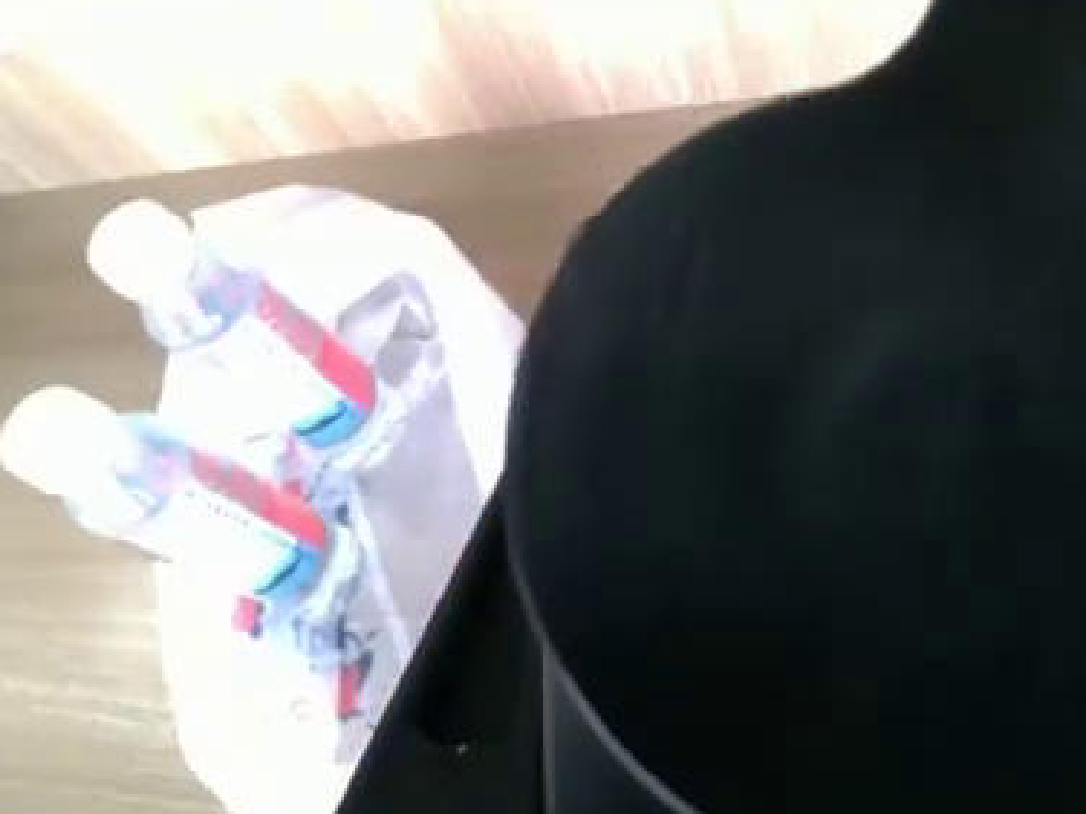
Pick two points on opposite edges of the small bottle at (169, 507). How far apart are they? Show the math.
Actual span ≈ 4.7 cm
Endpoints: (148, 548), (200, 451)
Apparent span = √((200 − 148)² + (548 − 451)²) = 110 px
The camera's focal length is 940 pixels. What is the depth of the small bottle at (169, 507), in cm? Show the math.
Distance = focal length × actual span / apparent span = 940 × 4.7 / 110 = 40.2 cm
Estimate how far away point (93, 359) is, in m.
0.64
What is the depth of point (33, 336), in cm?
67.0
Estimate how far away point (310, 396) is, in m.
0.47
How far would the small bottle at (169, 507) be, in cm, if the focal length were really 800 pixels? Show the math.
Distance = focal length × actual span / apparent span = 800 × 4.7 / 110 = 34.2 cm
